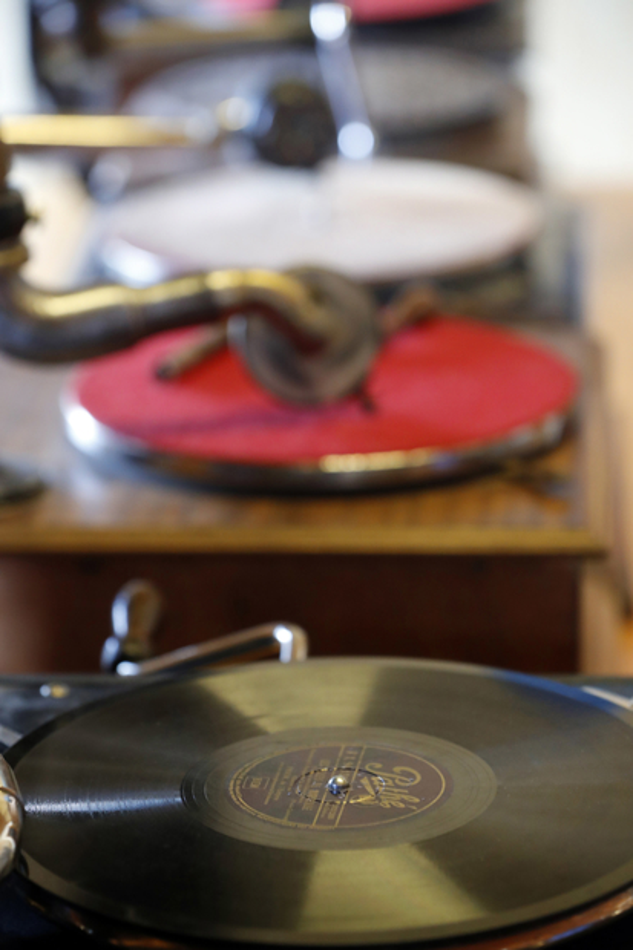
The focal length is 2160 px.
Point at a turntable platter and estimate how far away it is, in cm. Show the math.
Location: (341, 440)
Endpoints: (69, 426), (575, 394)
Size in the image = sqrt((575 - 69)^2 + (426 - 394)^2) = 507 px
Actual size: about 25.0 cm
Depth = focal length * actual size / size in the image = 2160 * 25.0 / 507 = 106.5 cm
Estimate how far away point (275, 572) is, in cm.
98.8
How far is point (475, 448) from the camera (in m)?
1.02
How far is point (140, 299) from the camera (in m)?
0.97
